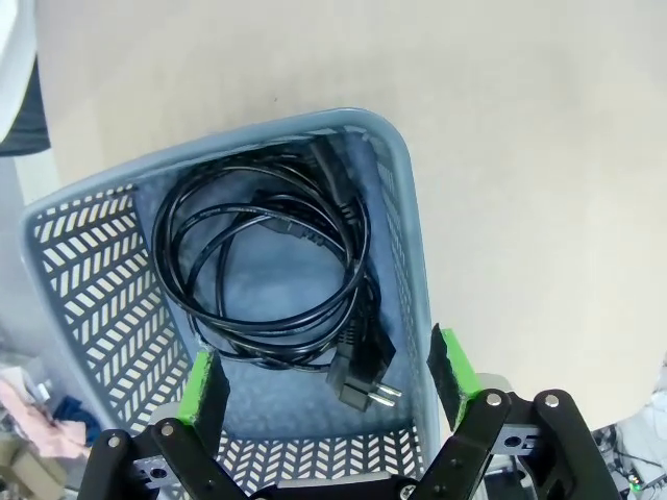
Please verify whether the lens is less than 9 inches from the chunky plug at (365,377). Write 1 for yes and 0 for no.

0

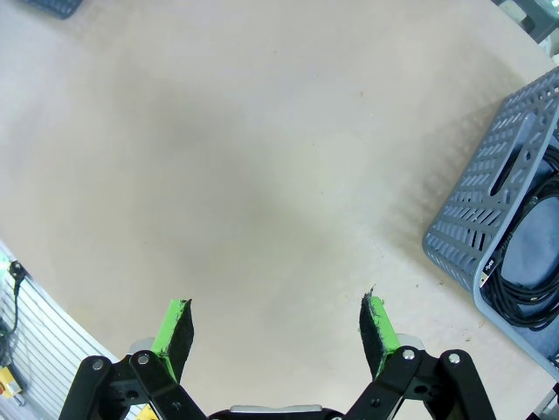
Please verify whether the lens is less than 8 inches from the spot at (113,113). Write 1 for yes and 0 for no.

0

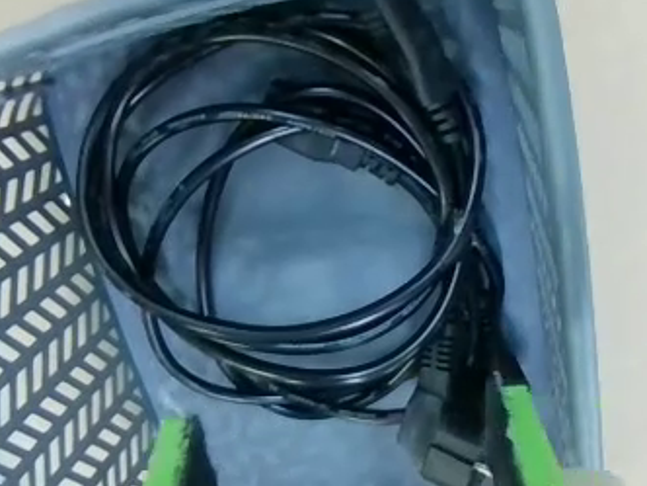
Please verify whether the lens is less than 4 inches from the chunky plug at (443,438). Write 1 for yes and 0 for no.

0

